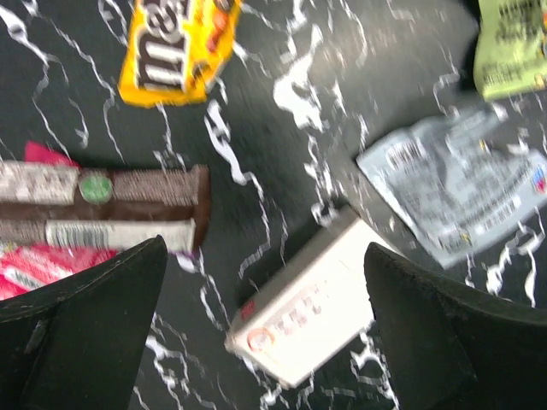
**Determine how far the end effector tips are from the green-yellow packet near column 511, row 47. Reply in plain English.**
Looks like 17.4 centimetres.

